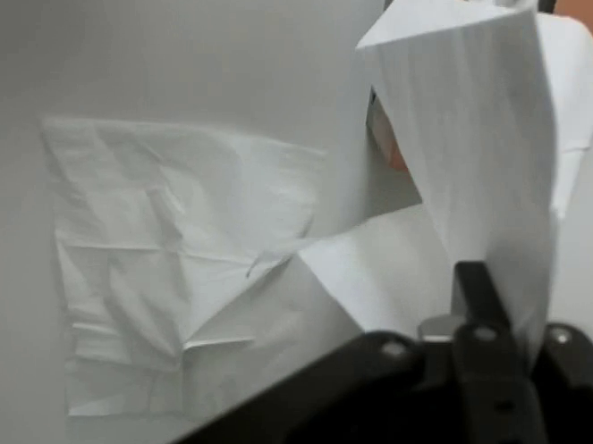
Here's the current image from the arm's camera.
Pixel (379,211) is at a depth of 55.2 cm.
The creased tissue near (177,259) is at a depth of 55.7 cm.
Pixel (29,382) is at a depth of 60.0 cm.
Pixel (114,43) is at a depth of 49.8 cm.
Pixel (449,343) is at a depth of 12.9 cm.
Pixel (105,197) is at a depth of 53.8 cm.
